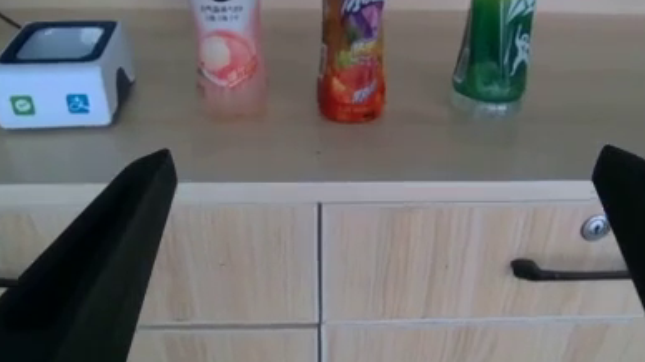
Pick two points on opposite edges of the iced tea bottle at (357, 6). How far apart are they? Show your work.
Actual size ≈ 5.1 cm
Endpoints: (323, 6), (384, 6)
Apparent size = 384 - 323 = 61 px
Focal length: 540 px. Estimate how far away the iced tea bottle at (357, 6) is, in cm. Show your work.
Depth = focal length · actual size / apparent size = 540 · 5.1 / 61 = 45.1 cm
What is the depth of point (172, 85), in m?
0.550
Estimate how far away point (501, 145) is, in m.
0.452
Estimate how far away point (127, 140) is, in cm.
45.2
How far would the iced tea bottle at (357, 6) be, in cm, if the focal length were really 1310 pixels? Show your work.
Depth = focal length · actual size / apparent size = 1310 · 5.1 / 61 = 109.5 cm
